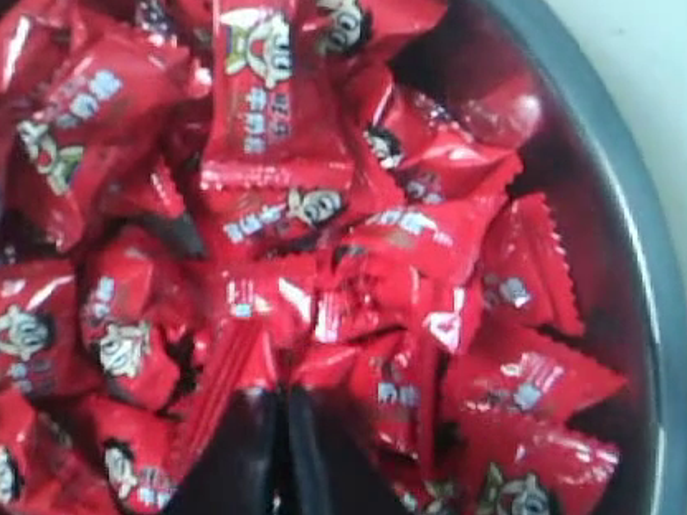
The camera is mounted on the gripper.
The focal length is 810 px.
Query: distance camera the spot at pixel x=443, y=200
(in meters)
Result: 0.166 m
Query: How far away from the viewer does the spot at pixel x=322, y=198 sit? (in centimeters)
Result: 16.0 cm
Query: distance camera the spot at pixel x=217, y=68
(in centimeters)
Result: 14.3 cm
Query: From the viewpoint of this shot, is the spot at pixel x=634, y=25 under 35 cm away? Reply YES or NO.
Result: YES
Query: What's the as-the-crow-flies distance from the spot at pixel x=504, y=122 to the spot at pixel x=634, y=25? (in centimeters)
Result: 4.4 cm
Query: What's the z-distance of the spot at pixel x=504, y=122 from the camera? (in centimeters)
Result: 16.2 cm
